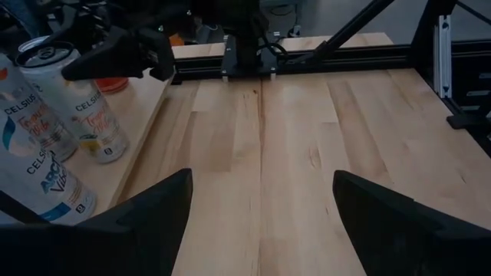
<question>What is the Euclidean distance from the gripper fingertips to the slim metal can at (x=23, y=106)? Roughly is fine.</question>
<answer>35 centimetres.</answer>
